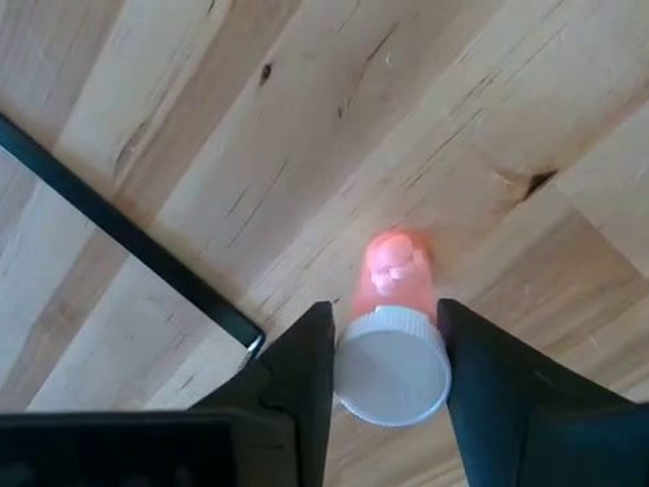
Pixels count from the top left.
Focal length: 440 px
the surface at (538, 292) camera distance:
14.5 cm
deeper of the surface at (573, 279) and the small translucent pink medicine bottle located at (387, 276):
the surface at (573, 279)
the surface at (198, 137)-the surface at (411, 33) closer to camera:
the surface at (411, 33)
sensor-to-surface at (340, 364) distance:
8.6 cm
